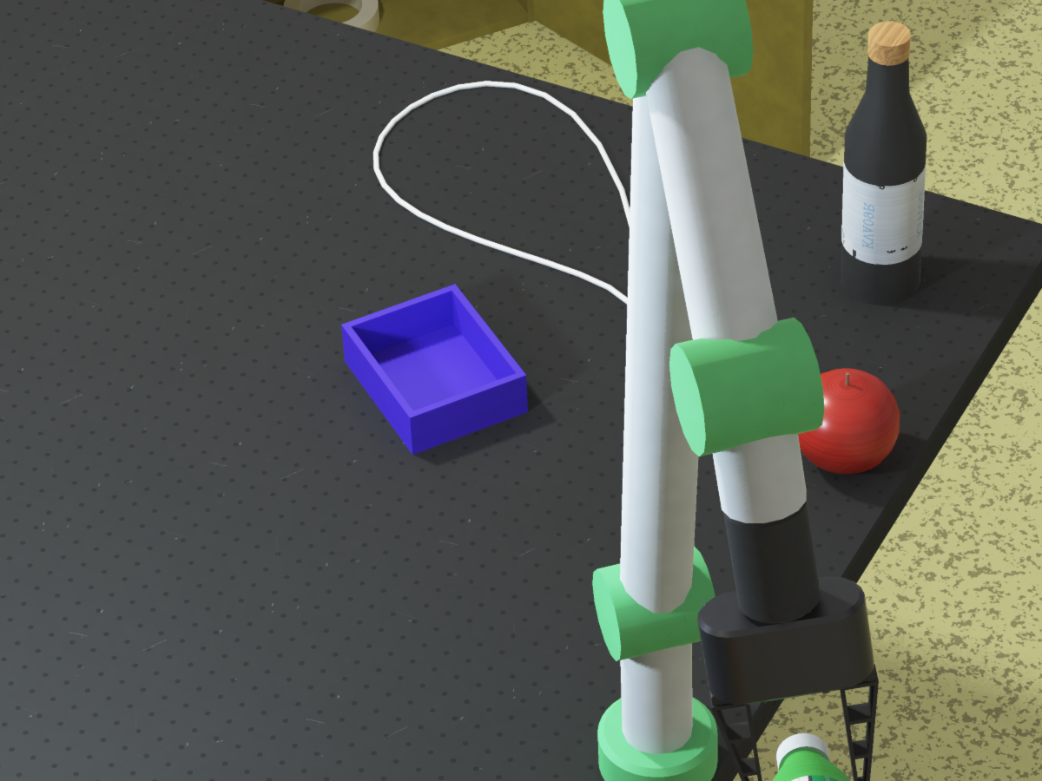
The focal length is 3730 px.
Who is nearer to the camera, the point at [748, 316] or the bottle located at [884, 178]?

the point at [748, 316]

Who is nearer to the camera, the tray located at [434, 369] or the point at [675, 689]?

the point at [675, 689]

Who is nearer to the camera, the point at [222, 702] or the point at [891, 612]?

the point at [222, 702]

